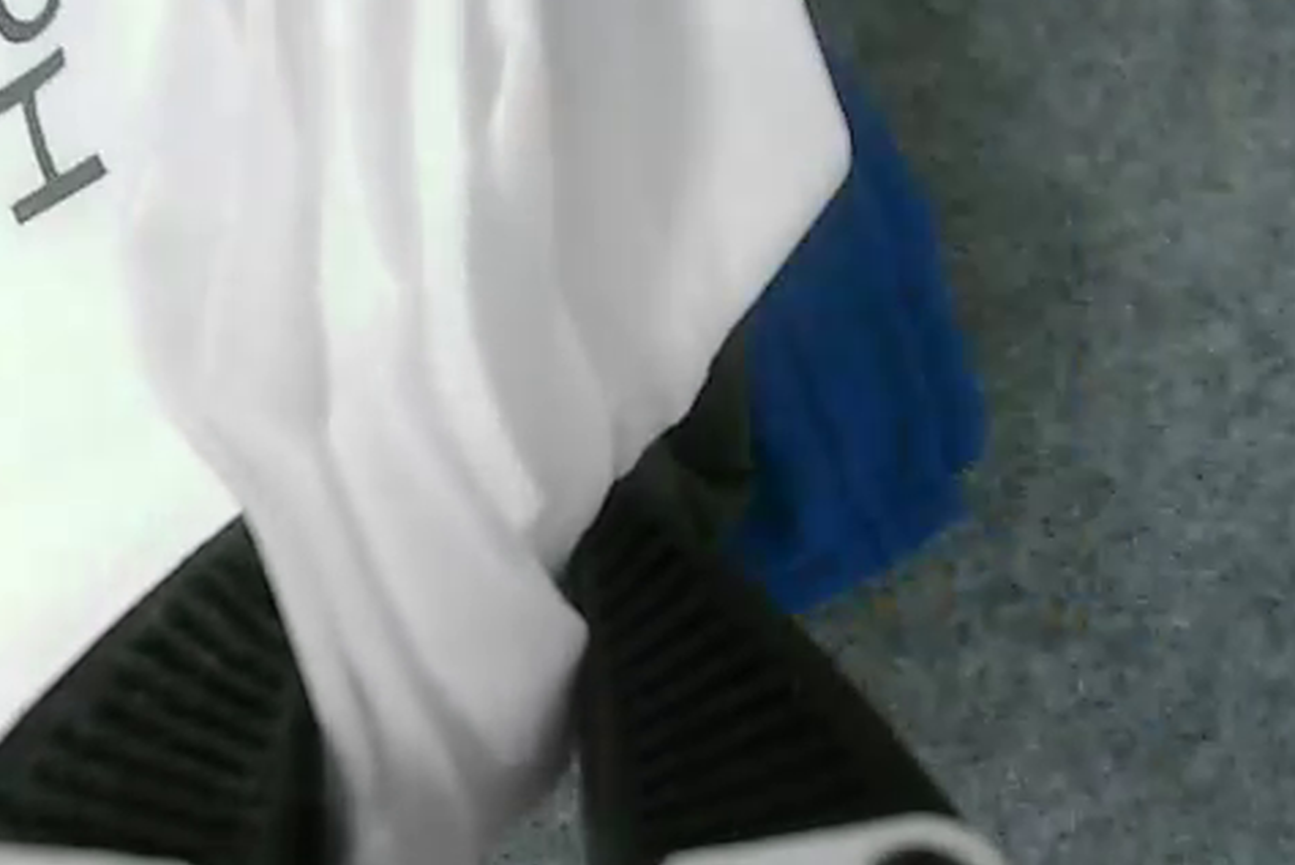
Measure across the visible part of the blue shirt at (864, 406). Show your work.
Real size: about 7.9 cm
Endpoints: (857, 582), (876, 113)
Apparent size = sqrt((876 - 857)^2 + (582 - 113)^2) = 469 px
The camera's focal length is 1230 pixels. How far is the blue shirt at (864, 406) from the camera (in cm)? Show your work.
Distance from the camera = focal length * real size / apparent size = 1230 * 7.9 / 469 = 20.7 cm
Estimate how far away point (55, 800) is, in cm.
8.4
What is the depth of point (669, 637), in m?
0.10
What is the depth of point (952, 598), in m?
0.23
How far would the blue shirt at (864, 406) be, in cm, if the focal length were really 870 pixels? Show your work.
Distance from the camera = focal length * real size / apparent size = 870 * 7.9 / 469 = 14.7 cm
